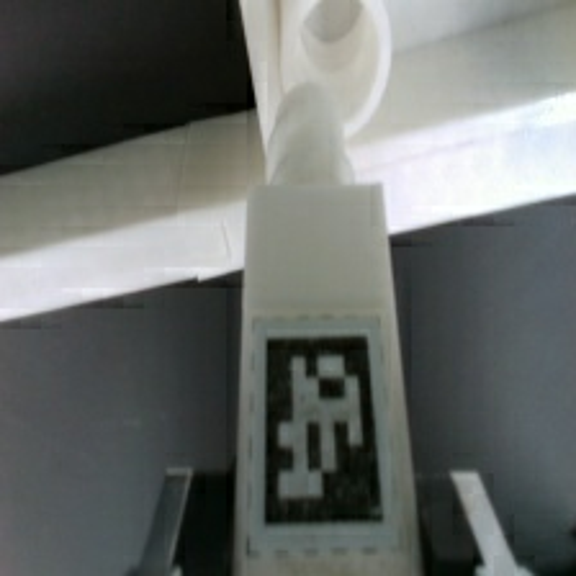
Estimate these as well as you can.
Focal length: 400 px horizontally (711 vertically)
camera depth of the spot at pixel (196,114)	167 millimetres.
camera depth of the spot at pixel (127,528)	362 millimetres.
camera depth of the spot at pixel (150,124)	170 millimetres.
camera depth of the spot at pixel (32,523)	356 millimetres.
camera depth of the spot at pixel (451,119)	136 millimetres.
